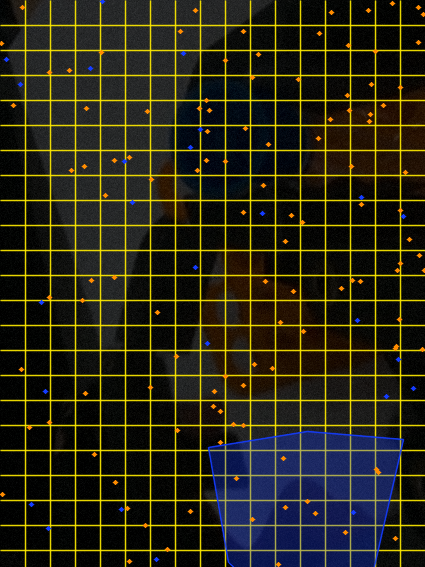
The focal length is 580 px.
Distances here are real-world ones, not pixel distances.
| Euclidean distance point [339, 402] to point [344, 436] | 1.7 cm |
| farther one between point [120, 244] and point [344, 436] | Point [120, 244] |
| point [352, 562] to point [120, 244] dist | 31.5 cm |
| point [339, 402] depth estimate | 30.0 cm |
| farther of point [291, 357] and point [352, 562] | Point [291, 357] |
